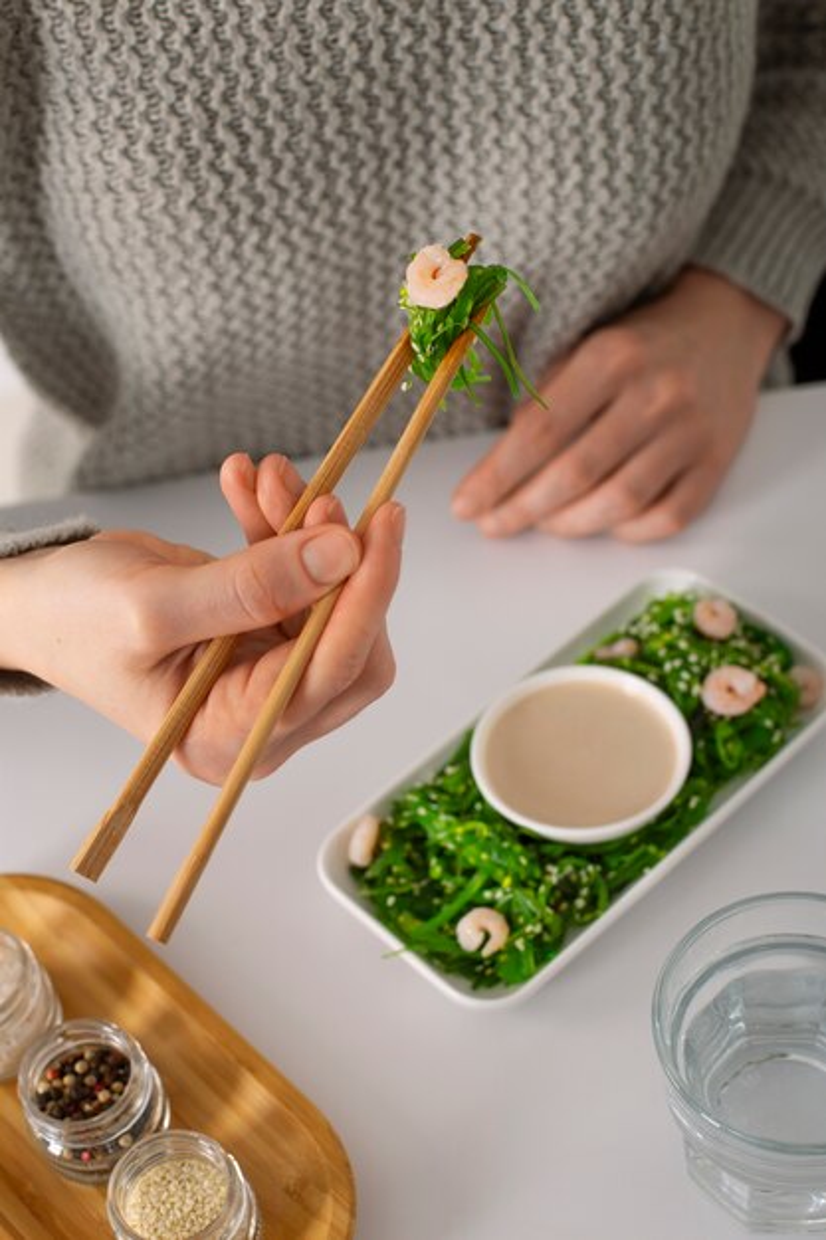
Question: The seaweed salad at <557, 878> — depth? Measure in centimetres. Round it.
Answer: 73 cm

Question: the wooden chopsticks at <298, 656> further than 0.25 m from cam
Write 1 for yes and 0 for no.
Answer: 1

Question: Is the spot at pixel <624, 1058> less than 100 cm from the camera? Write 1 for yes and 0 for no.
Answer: 1

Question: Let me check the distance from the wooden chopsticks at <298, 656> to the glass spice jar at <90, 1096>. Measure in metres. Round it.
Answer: 0.17 m

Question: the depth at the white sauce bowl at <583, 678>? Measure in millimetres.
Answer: 779 mm

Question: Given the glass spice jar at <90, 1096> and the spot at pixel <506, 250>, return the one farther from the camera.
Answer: the spot at pixel <506, 250>

